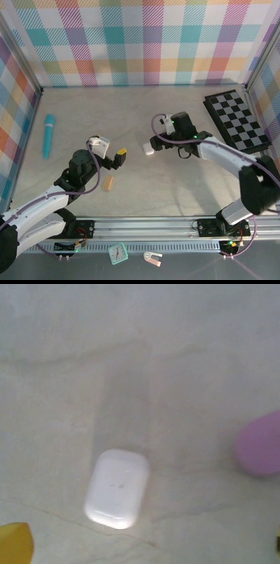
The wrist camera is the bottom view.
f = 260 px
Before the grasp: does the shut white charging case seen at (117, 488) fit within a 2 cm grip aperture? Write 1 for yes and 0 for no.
0
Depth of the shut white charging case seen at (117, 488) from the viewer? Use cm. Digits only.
20.0
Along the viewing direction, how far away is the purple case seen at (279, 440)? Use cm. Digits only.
18.0
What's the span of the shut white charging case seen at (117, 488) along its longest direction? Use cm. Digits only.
6.2
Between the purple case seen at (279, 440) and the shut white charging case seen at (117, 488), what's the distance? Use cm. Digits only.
12.3
